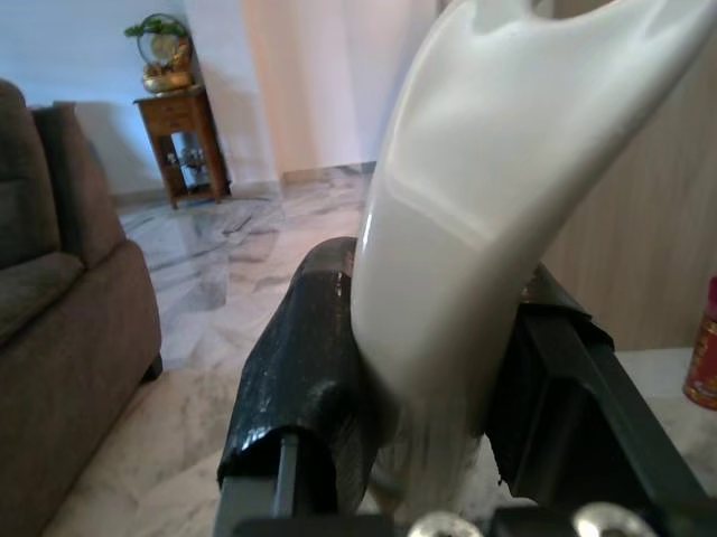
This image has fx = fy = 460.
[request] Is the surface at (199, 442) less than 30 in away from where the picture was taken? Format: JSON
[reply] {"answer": false}
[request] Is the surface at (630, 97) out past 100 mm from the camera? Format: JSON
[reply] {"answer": false}
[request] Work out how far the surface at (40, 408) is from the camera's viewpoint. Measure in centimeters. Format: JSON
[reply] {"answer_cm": 92}
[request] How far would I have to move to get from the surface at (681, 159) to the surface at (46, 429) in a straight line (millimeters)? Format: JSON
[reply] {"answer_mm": 1451}
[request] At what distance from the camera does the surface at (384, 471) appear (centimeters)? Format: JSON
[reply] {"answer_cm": 8}
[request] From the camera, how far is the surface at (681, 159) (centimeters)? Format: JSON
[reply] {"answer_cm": 98}
